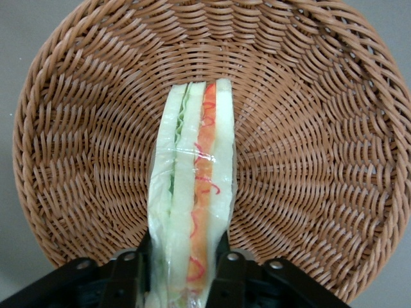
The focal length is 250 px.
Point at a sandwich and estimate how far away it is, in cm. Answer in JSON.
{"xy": [192, 173], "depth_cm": 14.3}
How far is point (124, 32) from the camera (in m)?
0.177
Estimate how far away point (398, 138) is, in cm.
16.0
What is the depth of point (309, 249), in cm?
22.4
